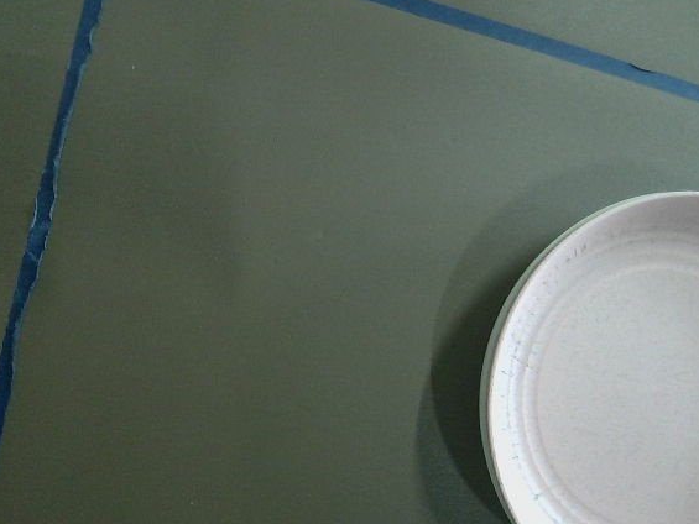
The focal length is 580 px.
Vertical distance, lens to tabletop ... 309 millimetres
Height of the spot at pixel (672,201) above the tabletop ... 28 millimetres
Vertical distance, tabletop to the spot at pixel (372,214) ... 0 millimetres
